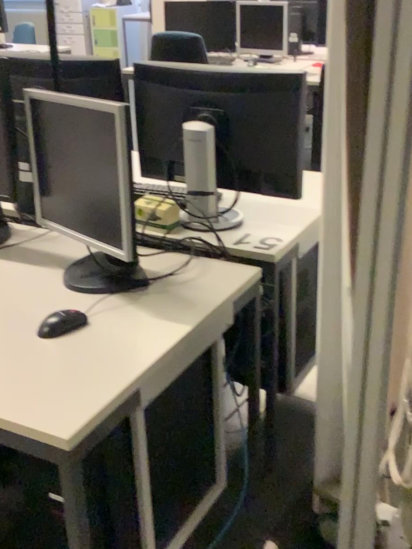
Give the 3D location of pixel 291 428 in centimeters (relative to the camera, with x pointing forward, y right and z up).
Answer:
(222, 26, -47)

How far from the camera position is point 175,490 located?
1.75m

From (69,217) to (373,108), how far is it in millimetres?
995

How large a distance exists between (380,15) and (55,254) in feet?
4.09

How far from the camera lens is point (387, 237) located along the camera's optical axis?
39.0 inches

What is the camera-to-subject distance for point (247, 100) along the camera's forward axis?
2.01 metres

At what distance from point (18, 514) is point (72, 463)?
3.09ft

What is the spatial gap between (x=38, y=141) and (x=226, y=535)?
3.83 feet

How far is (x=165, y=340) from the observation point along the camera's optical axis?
153 centimetres

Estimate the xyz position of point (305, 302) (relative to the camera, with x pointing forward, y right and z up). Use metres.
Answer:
(2.27, 0.31, -0.09)

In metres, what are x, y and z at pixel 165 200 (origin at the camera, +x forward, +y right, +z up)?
(2.20, -0.12, 0.23)

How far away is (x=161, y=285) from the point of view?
1.77 meters

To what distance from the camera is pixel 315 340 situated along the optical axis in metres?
1.91

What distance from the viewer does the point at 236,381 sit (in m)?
1.99

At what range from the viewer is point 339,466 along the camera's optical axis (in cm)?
189

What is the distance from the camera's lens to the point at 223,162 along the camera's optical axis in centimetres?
211

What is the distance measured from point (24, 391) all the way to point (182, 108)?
1056mm
